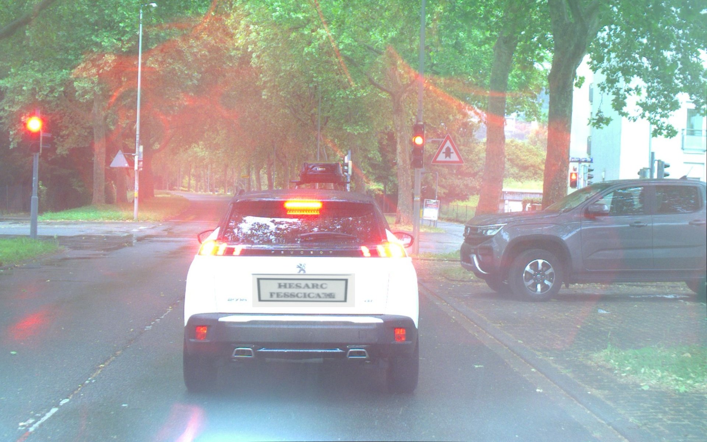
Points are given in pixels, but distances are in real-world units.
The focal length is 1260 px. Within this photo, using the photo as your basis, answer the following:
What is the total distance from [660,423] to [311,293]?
2532 mm

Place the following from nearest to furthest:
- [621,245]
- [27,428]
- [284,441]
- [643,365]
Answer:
[27,428]
[284,441]
[643,365]
[621,245]

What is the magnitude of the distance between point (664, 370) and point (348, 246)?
3.09m

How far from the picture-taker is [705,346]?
1303 cm

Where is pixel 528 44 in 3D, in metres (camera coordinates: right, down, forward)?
(4.55, -4.38, 32.40)

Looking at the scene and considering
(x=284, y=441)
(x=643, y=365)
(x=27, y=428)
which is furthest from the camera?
(x=643, y=365)

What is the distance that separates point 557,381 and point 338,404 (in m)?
2.41

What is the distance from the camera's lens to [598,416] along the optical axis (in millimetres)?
8833

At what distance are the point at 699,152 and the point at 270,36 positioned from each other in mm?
20399

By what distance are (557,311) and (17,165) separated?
60334 mm

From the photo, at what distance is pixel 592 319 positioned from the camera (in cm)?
1589

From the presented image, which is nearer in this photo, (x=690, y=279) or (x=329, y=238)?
(x=329, y=238)

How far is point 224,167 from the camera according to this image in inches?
353

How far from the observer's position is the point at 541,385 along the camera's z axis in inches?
405

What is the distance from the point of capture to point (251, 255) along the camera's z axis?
9.08 meters

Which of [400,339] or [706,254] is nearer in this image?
[400,339]

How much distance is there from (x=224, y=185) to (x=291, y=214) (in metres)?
0.52

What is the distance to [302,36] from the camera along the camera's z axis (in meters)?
48.5

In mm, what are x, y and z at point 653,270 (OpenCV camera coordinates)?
(4400, 782, 18367)

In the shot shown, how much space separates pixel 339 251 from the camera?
8.99 metres

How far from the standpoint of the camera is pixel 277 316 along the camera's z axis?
8.93 m

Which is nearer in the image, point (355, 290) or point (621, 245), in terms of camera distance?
point (355, 290)

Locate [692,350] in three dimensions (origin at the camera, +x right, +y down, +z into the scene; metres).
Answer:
(3.20, 1.24, 11.80)
